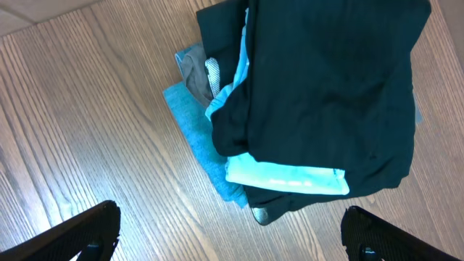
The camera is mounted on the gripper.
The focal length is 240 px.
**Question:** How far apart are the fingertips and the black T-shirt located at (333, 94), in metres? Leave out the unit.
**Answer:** 0.196

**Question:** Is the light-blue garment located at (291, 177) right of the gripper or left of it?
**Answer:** right

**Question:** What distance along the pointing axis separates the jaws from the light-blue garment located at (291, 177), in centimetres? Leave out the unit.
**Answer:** 15.8

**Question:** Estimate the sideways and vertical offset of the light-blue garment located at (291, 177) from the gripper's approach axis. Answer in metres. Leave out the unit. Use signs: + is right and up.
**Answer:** [0.070, -0.102]

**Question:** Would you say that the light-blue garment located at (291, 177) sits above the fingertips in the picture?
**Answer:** yes

